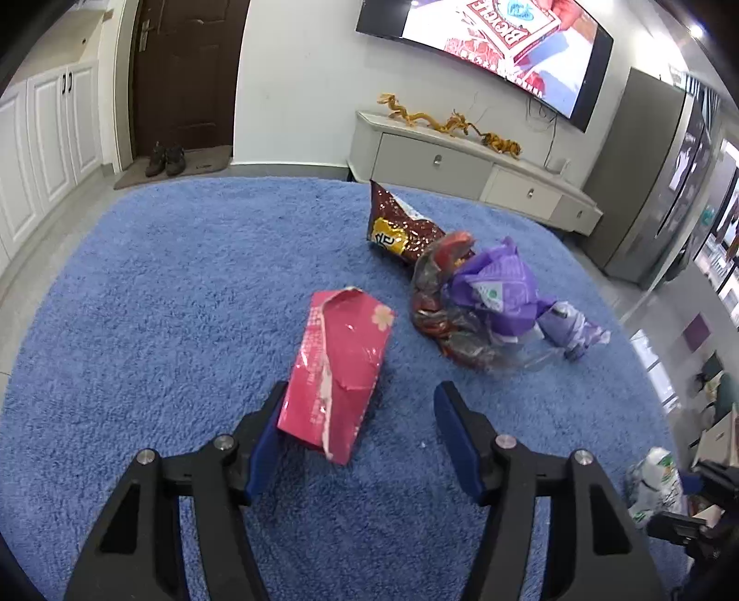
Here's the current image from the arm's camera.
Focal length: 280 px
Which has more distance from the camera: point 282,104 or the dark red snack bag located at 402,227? point 282,104
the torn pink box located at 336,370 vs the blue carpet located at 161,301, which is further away the blue carpet
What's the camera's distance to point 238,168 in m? 1.236m
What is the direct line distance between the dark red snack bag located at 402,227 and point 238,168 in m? 1.430m
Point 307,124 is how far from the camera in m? 1.139m
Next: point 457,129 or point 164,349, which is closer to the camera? point 164,349
